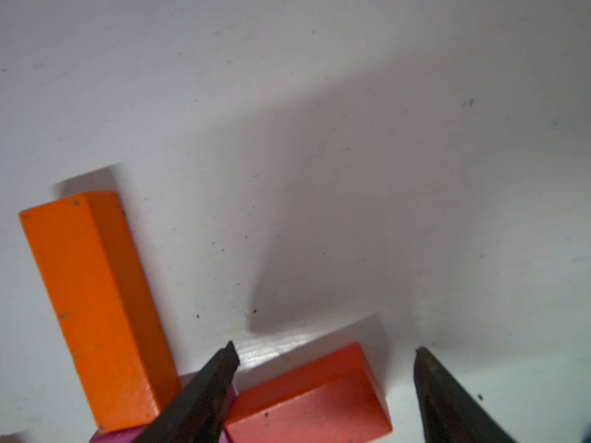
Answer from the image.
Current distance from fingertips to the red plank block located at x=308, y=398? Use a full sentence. The Euclidean distance from the gripper fingertips to the red plank block located at x=308, y=398 is 1.4 cm.
